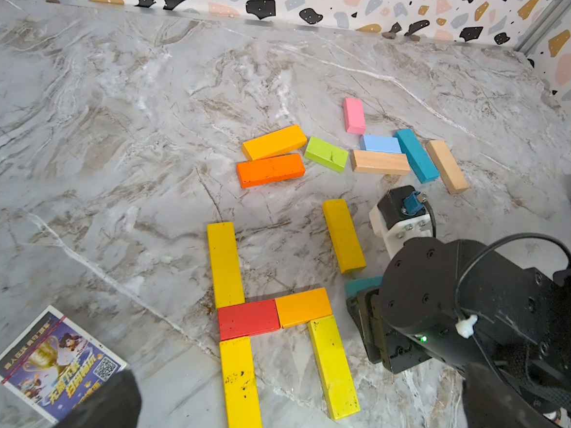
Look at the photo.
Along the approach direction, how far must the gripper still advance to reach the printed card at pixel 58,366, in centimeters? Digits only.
12.6
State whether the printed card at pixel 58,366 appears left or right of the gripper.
left
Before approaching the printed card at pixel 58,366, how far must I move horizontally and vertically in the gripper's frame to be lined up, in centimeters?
20.5 to the left, 15.6 down
